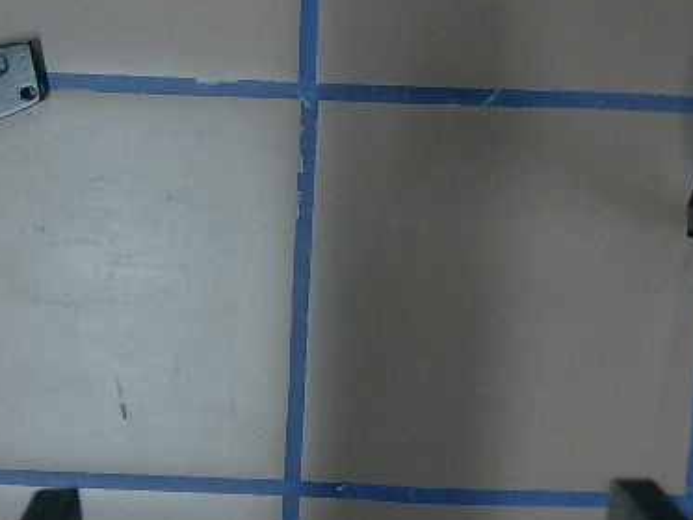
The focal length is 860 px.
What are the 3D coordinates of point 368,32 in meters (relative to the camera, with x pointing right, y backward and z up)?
(0.013, -0.479, 0.128)

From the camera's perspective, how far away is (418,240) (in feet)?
1.66

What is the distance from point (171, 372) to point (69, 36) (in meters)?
0.20

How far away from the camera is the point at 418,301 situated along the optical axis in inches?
20.25

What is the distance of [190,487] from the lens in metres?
0.53

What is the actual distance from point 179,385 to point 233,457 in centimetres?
5.5

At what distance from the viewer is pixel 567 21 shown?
1.594ft

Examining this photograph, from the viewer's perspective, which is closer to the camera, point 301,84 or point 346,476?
point 301,84

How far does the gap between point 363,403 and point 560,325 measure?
0.12 meters

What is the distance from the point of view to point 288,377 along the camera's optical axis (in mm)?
519

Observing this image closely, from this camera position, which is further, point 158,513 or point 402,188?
point 158,513

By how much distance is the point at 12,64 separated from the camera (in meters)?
0.46

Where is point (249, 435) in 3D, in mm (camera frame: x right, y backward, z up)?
(-58, -525, -105)

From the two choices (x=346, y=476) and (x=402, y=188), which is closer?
(x=402, y=188)

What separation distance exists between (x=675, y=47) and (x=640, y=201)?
0.09 metres

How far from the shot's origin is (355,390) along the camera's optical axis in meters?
0.52

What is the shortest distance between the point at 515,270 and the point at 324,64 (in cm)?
16.4

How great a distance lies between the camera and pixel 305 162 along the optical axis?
0.49 m

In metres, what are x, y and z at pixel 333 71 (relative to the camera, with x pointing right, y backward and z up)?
(-0.007, -0.482, 0.107)

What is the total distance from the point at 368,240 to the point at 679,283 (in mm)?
182

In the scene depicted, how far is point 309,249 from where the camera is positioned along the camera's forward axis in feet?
1.65
